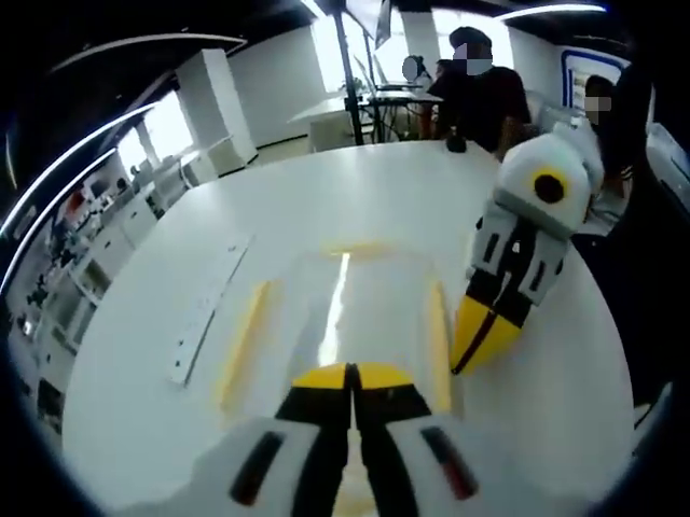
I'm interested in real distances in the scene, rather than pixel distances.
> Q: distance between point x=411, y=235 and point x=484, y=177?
28.2 centimeters
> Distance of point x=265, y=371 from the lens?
21.2 centimeters
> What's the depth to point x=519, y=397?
13.6 centimeters
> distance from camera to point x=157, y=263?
43.2 centimeters
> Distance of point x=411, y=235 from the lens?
32.6 centimeters
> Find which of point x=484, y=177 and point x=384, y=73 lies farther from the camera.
Point x=384, y=73
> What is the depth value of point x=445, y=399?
16.1 centimeters
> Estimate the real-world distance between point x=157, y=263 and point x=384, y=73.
166.4 centimeters
